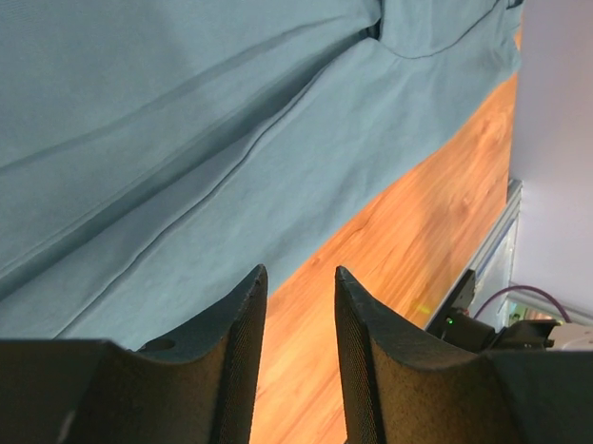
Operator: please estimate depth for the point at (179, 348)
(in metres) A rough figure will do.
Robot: 0.07 metres
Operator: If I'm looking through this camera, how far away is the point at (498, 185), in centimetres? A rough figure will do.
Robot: 56 centimetres
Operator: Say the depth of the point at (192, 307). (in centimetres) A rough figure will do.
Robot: 21 centimetres
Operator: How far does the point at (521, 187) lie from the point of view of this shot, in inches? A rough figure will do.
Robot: 26 inches
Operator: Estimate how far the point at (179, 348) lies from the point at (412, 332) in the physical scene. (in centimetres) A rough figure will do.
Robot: 5 centimetres
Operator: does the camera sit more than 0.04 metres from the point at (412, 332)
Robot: yes
